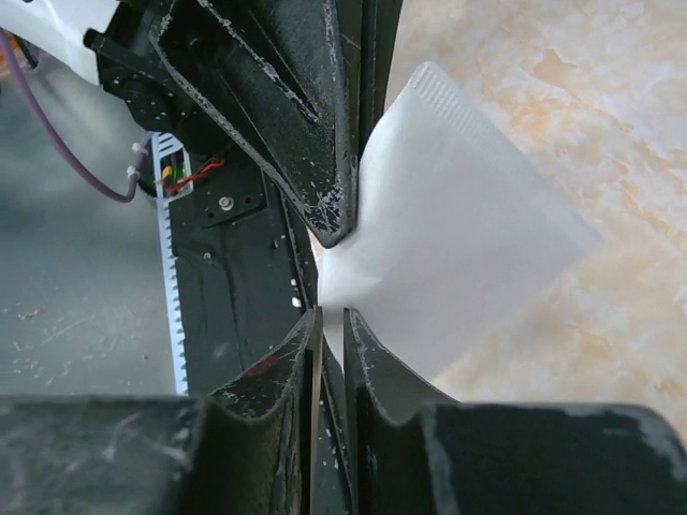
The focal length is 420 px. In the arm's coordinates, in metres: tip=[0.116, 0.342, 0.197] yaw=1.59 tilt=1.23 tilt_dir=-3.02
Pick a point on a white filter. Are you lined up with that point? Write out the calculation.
White filter: pixel (464, 233)
Spot straight below the gripper: (332, 318)
Error right in the picture ≈ 0.046 m
Error up in the picture ≈ 0.020 m
Picture right, in the arm's axes = (cos(yaw), sin(yaw)) = (cos(1.59), sin(1.59)) = (-0.019, 1.000)
Picture up, in the arm's axes = (-sin(yaw), cos(yaw)) = (-1.000, -0.019)
Move = error right * picture right + error up * picture up = 0.046 * (-0.019, 1.000) + 0.020 * (-1.000, -0.019) = (-0.021, 0.046) m
Goal = tip + move = (0.116, 0.342) + (-0.021, 0.046) = (0.095, 0.388) m
Length of the move = sqrt((-0.021)^2 + 0.046^2) = 0.051 m
Lined up (within 0.02 m)? 0.051 >= 0.02, so no
